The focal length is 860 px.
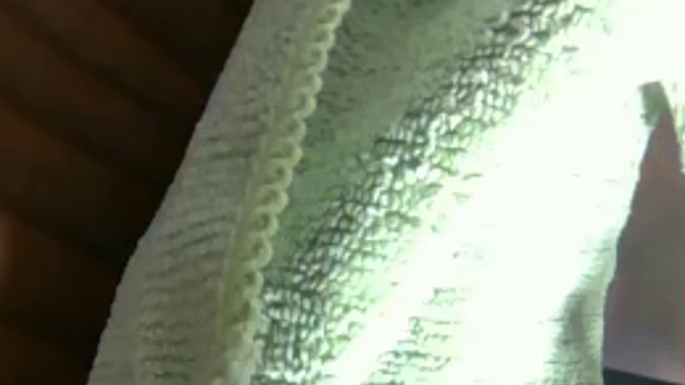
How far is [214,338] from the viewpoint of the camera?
0.104 m

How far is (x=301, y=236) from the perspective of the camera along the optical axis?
149 millimetres

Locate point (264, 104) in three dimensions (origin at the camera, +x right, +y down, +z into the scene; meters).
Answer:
(-0.012, -0.013, 0.126)

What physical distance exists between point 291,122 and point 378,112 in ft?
0.114

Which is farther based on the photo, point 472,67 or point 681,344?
point 681,344

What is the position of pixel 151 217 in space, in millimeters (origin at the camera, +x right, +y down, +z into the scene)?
(-32, 4, 141)

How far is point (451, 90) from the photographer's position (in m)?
0.162

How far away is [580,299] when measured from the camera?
1.003ft

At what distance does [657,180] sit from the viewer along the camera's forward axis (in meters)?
0.342

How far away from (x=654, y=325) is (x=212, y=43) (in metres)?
0.295

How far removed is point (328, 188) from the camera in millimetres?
153

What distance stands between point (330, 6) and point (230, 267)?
44 mm

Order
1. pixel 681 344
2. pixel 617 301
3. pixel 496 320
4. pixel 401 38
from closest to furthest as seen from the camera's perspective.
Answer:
1. pixel 401 38
2. pixel 496 320
3. pixel 617 301
4. pixel 681 344

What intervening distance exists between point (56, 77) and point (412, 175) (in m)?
0.069

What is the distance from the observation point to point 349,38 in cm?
15.2

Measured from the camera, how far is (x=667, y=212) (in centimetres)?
35.8

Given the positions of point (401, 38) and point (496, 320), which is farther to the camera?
point (496, 320)

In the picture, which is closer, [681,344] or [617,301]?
[617,301]

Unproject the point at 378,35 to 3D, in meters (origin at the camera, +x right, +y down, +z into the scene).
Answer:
(0.006, -0.028, 0.157)

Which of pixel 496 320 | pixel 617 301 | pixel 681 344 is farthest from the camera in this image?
pixel 681 344

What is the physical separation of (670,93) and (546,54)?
93mm

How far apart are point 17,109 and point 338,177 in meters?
0.060

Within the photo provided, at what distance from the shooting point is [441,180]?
16.5 centimetres
